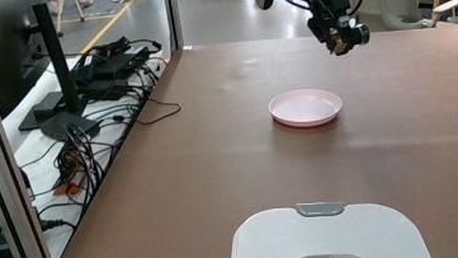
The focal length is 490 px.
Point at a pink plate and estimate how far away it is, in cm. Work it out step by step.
Location: (305, 108)
Endpoints: (269, 108), (341, 108)
Span in the image = 341 - 269 = 72 px
Actual span ≈ 17.8 cm
Distance from the camera = focal length × actual span / span in the image = 490 × 17.8 / 72 = 121.1 cm
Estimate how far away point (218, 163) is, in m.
1.100
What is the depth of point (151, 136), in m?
1.256
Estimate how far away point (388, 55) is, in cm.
152.0
